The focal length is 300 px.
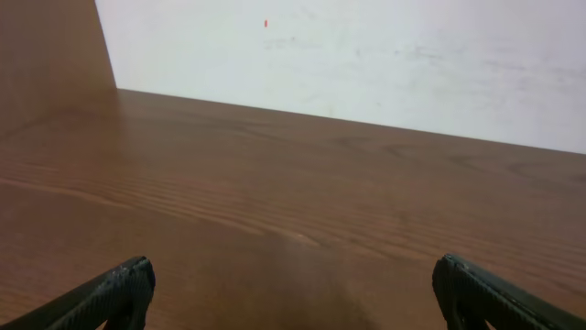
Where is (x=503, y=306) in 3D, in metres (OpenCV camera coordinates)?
(0.047, 0.032, 0.066)

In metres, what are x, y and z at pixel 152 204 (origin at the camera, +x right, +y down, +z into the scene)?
(-0.172, 0.047, 0.356)

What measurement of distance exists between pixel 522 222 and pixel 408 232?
0.525ft

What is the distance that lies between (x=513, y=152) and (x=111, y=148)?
2.259 feet

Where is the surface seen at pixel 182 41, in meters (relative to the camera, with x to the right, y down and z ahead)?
(-0.227, -0.248, 0.592)

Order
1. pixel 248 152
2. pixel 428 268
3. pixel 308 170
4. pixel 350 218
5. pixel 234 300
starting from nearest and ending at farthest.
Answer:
pixel 234 300, pixel 428 268, pixel 350 218, pixel 308 170, pixel 248 152

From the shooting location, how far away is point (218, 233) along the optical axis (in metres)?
0.324

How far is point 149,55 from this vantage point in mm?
620

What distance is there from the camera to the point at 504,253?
327 millimetres

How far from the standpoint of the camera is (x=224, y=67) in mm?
603

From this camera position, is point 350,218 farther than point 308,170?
No

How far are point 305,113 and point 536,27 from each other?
40.9 centimetres

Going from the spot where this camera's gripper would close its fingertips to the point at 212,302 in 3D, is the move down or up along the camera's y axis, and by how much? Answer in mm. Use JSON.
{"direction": "down", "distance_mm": 85}

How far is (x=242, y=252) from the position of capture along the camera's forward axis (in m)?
0.304

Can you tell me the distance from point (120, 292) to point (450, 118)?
0.612 m

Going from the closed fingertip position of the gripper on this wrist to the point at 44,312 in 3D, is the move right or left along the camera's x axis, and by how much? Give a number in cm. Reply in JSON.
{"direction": "left", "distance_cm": 4.9}

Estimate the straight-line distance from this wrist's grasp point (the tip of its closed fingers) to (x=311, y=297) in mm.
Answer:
191

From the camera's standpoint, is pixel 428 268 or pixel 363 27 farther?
pixel 363 27

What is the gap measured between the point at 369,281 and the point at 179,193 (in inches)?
9.75

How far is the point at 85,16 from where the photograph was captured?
56.9cm

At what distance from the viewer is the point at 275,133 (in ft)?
1.763

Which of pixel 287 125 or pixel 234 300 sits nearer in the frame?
pixel 234 300

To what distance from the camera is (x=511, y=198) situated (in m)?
0.419

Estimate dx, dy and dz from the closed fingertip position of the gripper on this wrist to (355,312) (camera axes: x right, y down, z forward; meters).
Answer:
(0.053, 0.093, 0.162)

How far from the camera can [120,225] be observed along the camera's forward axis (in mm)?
324

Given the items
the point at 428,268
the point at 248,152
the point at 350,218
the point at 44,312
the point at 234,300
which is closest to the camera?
the point at 44,312

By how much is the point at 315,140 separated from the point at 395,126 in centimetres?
18.3
